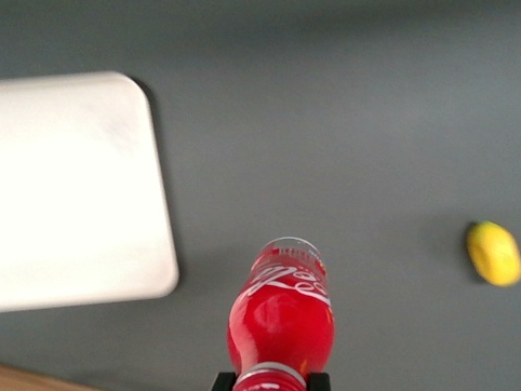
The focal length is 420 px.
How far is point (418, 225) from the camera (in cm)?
52.3
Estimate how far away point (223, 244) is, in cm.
51.9
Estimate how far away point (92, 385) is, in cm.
57.0
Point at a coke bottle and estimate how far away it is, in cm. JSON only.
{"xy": [281, 315], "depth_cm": 17.0}
